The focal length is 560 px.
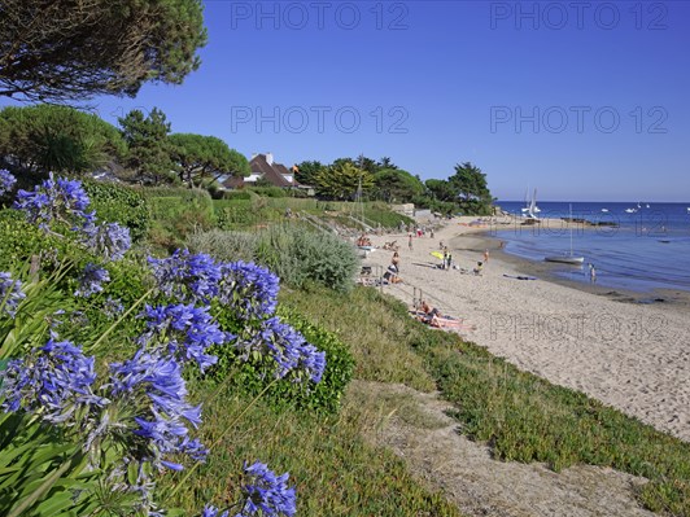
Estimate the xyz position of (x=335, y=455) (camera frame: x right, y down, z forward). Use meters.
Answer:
(-0.09, 1.79, 5.11)

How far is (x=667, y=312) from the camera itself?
23376 millimetres

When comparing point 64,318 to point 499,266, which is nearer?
point 64,318

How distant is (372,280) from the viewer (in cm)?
2457

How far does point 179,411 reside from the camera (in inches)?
58.4

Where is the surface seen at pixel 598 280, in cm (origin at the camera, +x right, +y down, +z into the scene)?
(1523, 133, 3340)

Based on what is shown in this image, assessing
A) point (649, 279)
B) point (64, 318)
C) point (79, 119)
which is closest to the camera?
point (64, 318)

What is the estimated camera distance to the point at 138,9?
39.4ft

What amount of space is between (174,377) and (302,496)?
3056mm

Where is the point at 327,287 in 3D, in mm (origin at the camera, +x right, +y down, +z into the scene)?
(-451, 740, 14576)

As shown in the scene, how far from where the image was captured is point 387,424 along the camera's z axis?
6.64 meters

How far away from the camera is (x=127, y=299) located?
6351 mm

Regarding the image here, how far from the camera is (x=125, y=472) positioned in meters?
1.63

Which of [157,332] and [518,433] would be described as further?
[518,433]

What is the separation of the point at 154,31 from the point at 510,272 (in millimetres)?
26807

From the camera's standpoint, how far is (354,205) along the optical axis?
5859cm

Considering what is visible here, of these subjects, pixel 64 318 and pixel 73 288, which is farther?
pixel 73 288

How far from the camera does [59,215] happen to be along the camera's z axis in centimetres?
303

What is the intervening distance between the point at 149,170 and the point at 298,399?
3863 cm

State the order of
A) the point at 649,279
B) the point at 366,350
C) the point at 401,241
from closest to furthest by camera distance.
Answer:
the point at 366,350 → the point at 649,279 → the point at 401,241

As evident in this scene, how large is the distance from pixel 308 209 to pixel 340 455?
4770 cm

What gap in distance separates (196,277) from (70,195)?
51.2 inches

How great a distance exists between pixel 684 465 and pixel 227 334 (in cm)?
760
